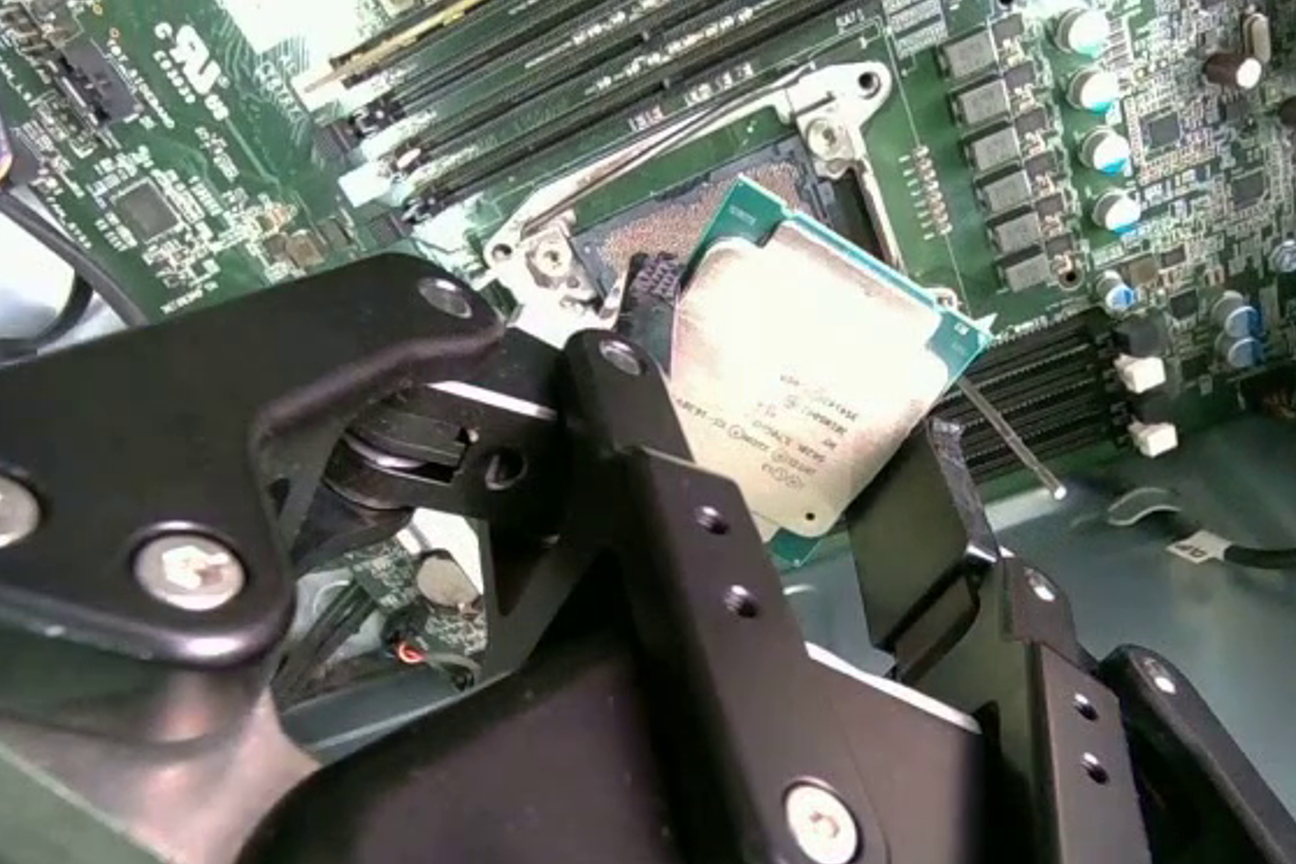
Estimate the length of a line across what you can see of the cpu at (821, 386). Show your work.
True size ~ 4.5 cm
Edges: (676, 289), (903, 442)
Size in the image = sqrt((903 - 676)**2 + (442 - 289)**2) = 274 px
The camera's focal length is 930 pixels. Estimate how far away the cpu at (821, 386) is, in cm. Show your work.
Depth = focal length * true size / size in the image = 930 * 4.5 / 274 = 15.3 cm
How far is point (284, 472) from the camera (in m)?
0.083
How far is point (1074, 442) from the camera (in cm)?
25.5
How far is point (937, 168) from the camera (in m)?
0.215
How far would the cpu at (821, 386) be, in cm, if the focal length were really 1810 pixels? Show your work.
Depth = focal length * true size / size in the image = 1810 * 4.5 / 274 = 29.7 cm
